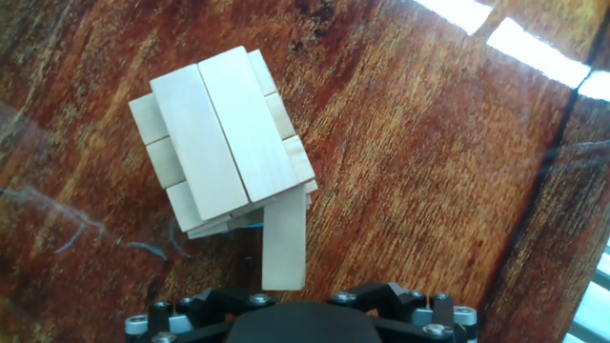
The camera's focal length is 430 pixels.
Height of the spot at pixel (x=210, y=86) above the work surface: 10.3 cm
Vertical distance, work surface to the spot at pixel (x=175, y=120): 10.3 cm
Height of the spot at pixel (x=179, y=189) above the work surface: 9.0 cm
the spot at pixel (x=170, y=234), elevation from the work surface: 0.0 cm
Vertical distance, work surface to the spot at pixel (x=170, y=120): 10.3 cm
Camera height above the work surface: 31.4 cm
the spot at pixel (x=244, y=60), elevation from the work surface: 10.2 cm
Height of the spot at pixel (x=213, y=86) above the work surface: 10.3 cm
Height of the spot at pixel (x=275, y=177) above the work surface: 10.2 cm
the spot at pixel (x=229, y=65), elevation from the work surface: 10.2 cm
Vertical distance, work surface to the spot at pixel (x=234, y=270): 0.0 cm
